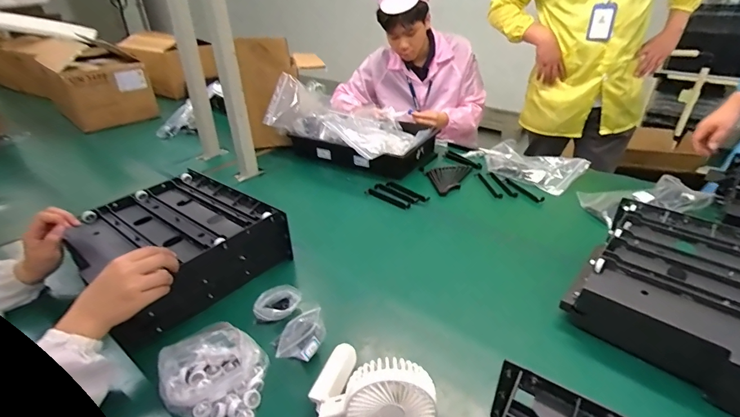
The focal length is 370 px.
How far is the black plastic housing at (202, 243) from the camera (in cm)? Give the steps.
Opposite edges: (110, 333), (289, 228)
Actual size ≈ 40.4 cm
Size in the image = sqrt((289 - 110)^2 + (333 - 228)^2) = 208 px
Distance from the camera = focal length * actual size / size in the image = 370 * 40.4 / 208 = 71.9 cm
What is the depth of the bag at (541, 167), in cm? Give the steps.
Opposite edges: (480, 150), (579, 176)
Actual size ≈ 30.3 cm
Size in the image = sqrt((579 - 480)^2 + (176 - 150)^2) = 102 px
Distance from the camera = focal length * actual size / size in the image = 370 * 30.3 / 102 = 109.9 cm
